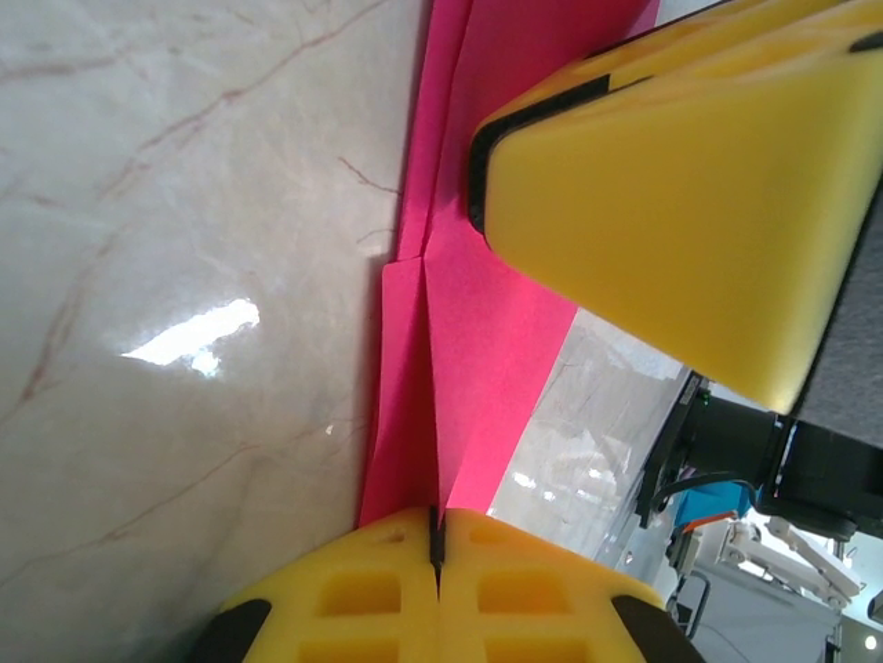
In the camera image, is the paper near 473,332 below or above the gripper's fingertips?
above
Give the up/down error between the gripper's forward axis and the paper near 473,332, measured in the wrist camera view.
up 3.3 cm
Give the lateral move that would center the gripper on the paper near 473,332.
right 0.6 cm
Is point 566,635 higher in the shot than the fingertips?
no
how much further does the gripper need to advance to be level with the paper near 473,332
1.3 cm
